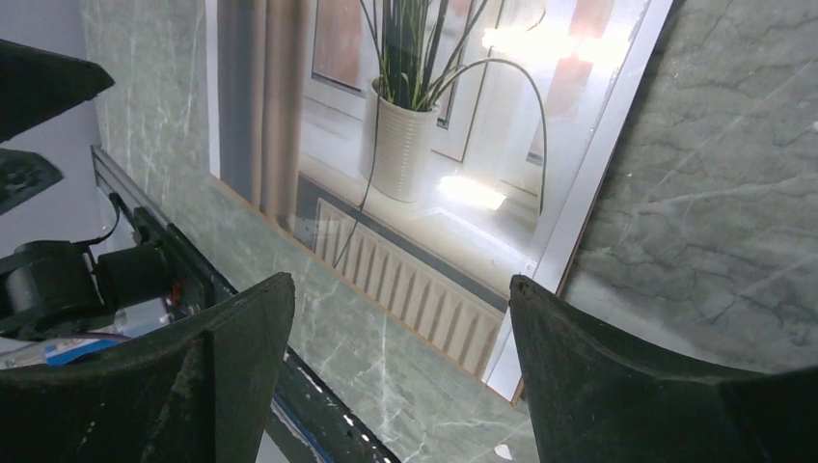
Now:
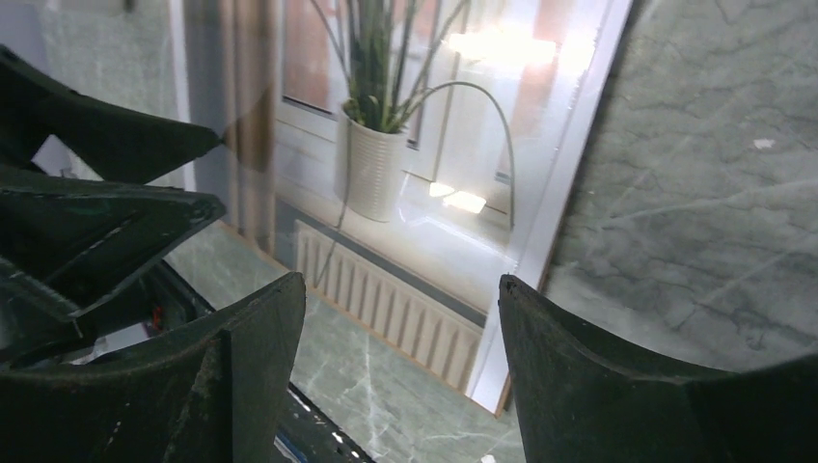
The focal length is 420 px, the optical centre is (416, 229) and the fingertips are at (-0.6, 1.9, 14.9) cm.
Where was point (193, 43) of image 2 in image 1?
[225, 19]
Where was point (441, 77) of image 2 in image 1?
[476, 54]
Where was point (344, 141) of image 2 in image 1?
[372, 119]
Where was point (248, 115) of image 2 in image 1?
[276, 91]
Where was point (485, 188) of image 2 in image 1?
[515, 169]
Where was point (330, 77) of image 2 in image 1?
[361, 53]
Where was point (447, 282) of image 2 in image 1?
[469, 265]
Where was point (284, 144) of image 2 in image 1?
[311, 121]
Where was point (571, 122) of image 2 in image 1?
[610, 102]
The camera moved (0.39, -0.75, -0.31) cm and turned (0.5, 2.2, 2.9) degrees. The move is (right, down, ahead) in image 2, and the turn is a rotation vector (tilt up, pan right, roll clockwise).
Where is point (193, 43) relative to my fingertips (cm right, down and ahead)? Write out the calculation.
Match in image 1: (225, 19)
Lens distortion: small
With the camera's turn undone = (225, 19) rotated by (-0.5, -2.2, -2.9) degrees = (196, 30)
Shift in y = 30 − 43 = -13 px
Pixels from centre = 30 − 229 = -199 px
Depth = (focal length × move down − pixels from centre × move ahead) ÷ shift = (420 × (-0.75) − (-199) × (-0.31)) ÷ (-13) = (-315 − 61.69) ÷ (-13) = -376.69 ÷ (-13) = 29.0 cm
Right of the camera ≈ -15.6 cm
Down from the camera ≈ -13.0 cm
Offset = (right, down, depth) − fingertips = (-15.6, -13.0, 29.0) − (-0.6, 1.9, 14.9) = (-15.0, -14.9, 14.1) cm
Would the fingertips close on that exact spot? no
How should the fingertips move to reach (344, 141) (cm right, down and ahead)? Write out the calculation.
Match in image 1: (372, 119)
Lens distortion: small
With the camera's turn undone = (372, 119) rotated by (-0.5, -2.2, -2.9) degrees = (350, 125)
Shift in y = 125 − 141 = -16 px
Pixels from centre = 125 − 229 = -104 px
Depth = (focal length × move down − pixels from centre × move ahead) ÷ shift = (420 × (-0.75) − (-104) × (-0.31)) ÷ (-16) = (-315 − 32.24) ÷ (-16) = -347.24 ÷ (-16) = 21.7 cm
Right of the camera = (x − centre x) × depth ÷ focal length = (344 − 416) × 21.7 ÷ 420 = -3.7 cm
Down from the camera = (y − centre y) × depth ÷ focal length = (141 − 229) × 21.7 ÷ 420 = -4.5 cm
Offset = (right, down, depth) − fingertips = (-3.7, -4.5, 21.7) − (-0.6, 1.9, 14.9) = (-3.1, -6.4, 6.8) cm
Would the fingertips close on that exact spot? no
